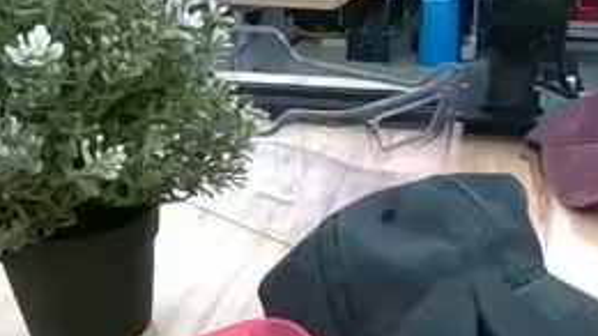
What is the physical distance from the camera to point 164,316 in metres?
0.459

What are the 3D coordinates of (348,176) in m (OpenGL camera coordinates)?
(0.045, -0.007, -0.657)

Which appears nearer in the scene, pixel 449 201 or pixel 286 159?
pixel 449 201

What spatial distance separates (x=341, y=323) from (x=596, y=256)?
0.726 ft

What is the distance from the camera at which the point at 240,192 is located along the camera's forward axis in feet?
2.069

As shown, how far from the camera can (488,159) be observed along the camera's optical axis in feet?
2.247

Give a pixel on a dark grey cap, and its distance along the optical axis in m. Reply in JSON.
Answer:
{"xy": [405, 256], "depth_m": 0.390}

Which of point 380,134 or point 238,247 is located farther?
point 380,134

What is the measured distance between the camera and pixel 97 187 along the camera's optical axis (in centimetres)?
33.2

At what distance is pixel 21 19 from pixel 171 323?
0.196m

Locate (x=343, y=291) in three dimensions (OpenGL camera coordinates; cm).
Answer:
(2.4, -6.5, -38.9)

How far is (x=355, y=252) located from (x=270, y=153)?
1.076ft

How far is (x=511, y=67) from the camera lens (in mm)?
727

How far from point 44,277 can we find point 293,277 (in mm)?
123

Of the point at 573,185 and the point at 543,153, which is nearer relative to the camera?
the point at 573,185

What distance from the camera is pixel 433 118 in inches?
30.78

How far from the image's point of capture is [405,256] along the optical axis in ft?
1.280

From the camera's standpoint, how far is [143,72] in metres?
0.359
